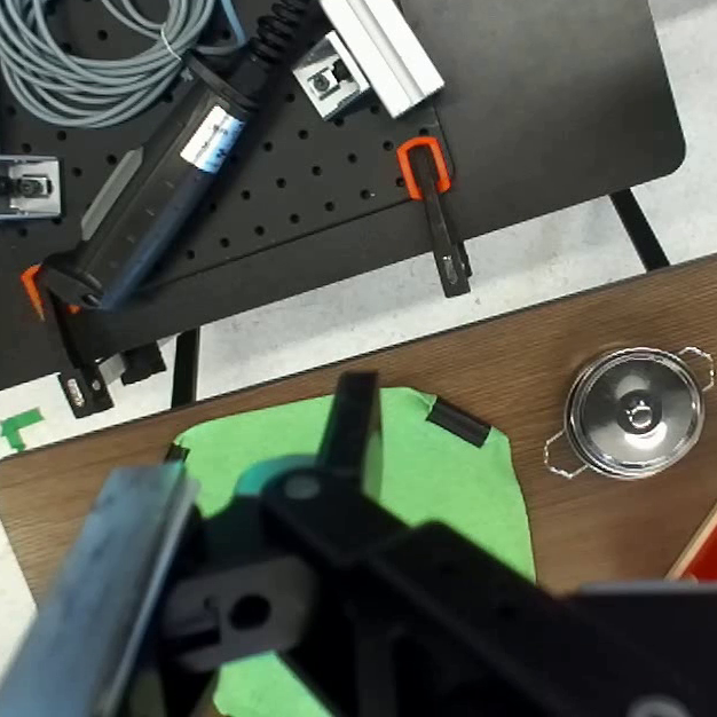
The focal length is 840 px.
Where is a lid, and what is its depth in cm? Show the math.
Pixel: (635, 403)
Endpoints: (567, 413), (703, 413)
Span in pixels = 703 - 567 = 136 px
True span ≈ 10.2 cm
Depth = focal length * true span / span in pixels = 840 * 10.2 / 136 = 63.0 cm
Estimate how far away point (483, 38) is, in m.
0.574
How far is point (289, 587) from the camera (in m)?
0.113
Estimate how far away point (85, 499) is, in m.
0.658
